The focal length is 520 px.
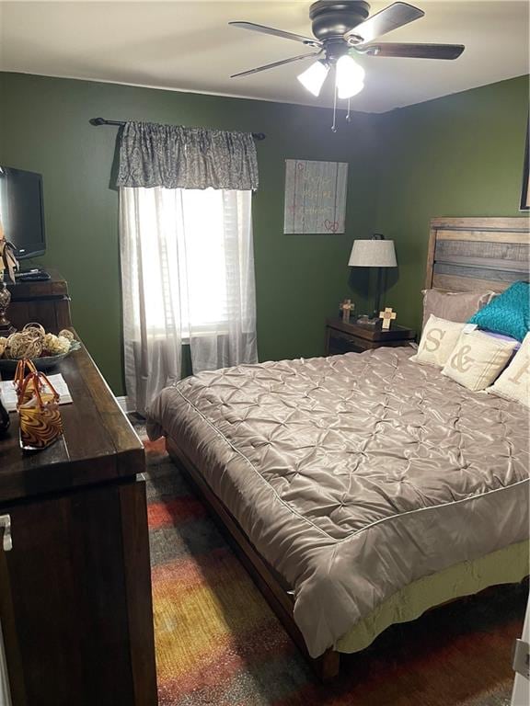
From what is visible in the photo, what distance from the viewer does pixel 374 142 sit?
15.1ft

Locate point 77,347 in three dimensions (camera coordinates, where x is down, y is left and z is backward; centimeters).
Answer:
(-2, 72, -199)

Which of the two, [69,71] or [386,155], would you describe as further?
[386,155]

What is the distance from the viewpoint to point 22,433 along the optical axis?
1233 mm

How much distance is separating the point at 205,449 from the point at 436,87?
2.98 meters

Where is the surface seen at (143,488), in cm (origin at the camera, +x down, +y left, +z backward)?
(34, 30, -129)

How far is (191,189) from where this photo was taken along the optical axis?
13.0ft

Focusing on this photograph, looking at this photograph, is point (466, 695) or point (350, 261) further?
point (350, 261)

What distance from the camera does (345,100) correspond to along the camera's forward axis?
13.5 feet

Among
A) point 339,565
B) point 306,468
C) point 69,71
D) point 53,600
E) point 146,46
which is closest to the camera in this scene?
point 53,600

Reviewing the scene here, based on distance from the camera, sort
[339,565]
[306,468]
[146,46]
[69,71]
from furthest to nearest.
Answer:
[69,71], [146,46], [306,468], [339,565]

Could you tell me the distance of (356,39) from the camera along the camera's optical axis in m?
2.24

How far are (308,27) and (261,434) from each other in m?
1.96

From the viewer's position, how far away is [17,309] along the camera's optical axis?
8.13 feet

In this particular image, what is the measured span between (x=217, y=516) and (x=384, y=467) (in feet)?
3.25

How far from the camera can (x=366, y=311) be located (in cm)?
494

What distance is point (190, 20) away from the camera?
2.39 m

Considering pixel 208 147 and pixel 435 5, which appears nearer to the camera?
pixel 435 5

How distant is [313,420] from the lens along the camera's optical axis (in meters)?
2.53

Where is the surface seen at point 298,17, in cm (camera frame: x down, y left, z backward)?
(-154, -15, -237)

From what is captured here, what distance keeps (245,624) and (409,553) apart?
0.77m

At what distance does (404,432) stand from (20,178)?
8.10ft

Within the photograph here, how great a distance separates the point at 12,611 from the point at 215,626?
1.06 meters
